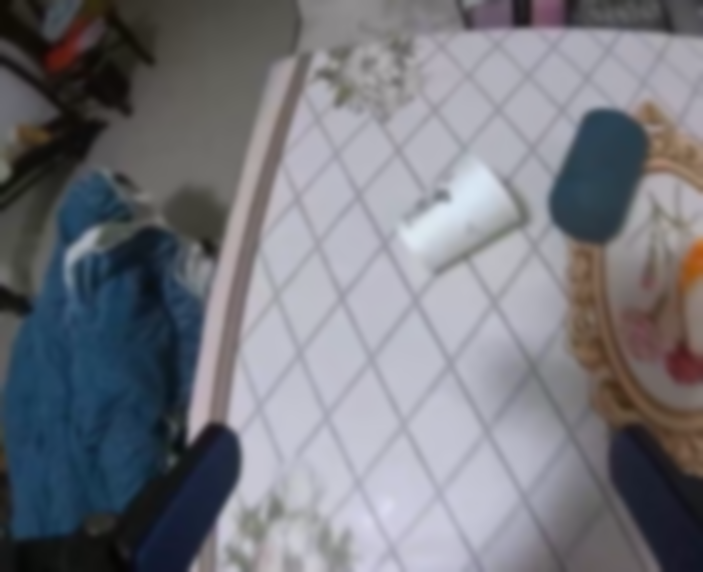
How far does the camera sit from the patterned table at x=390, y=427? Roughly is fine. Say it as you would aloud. Thirty-six centimetres
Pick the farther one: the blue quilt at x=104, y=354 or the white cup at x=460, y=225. The blue quilt
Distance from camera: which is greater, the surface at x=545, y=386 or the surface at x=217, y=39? The surface at x=217, y=39
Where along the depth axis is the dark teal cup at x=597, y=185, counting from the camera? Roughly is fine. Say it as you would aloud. Thirty-one centimetres
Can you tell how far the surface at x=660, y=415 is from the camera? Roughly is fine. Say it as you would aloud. Twenty-nine centimetres
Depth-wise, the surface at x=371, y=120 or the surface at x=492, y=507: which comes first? The surface at x=492, y=507
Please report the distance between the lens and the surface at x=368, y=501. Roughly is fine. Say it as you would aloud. Thirty-five centimetres
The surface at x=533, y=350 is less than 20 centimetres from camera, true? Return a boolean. False
